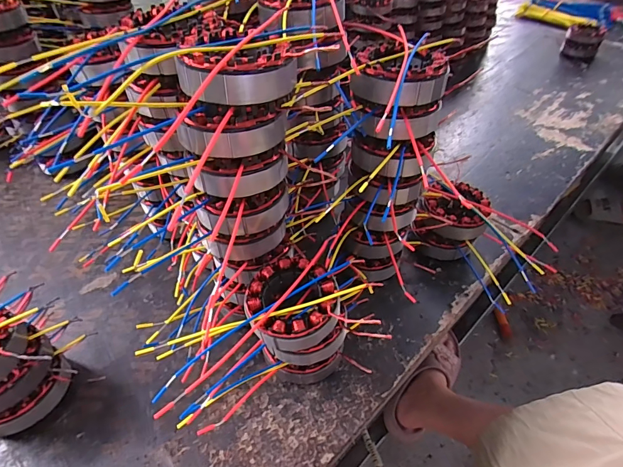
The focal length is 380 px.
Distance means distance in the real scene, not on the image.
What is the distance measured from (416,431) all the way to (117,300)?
57.2cm

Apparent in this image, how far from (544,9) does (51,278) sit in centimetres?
144.6

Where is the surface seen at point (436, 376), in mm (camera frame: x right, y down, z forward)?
(240, 273, 717)

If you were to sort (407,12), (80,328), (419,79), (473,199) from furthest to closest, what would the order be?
(407,12), (473,199), (80,328), (419,79)

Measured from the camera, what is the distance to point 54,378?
37.2 centimetres

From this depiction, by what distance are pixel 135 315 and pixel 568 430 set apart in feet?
1.81

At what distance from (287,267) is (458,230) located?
9.27 inches

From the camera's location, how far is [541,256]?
3.903ft

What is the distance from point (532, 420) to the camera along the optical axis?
0.50 m

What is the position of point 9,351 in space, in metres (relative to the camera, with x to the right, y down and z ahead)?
(-0.256, 0.100, 0.317)

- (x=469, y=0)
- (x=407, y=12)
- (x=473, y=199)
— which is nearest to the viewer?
(x=473, y=199)

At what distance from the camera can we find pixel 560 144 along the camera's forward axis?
706mm

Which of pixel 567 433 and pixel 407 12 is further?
pixel 407 12

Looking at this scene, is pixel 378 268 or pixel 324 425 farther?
pixel 378 268

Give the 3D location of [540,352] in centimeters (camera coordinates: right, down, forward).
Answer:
(59.7, 31.1, 97.9)

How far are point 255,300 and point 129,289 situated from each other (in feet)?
0.78

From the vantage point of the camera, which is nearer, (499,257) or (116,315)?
(116,315)

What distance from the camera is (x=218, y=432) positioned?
367 millimetres

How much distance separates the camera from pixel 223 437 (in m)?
0.36

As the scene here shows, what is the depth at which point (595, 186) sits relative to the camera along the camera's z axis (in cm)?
143.3

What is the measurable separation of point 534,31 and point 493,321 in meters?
0.88

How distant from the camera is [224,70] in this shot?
0.25 m

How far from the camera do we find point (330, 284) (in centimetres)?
35.0
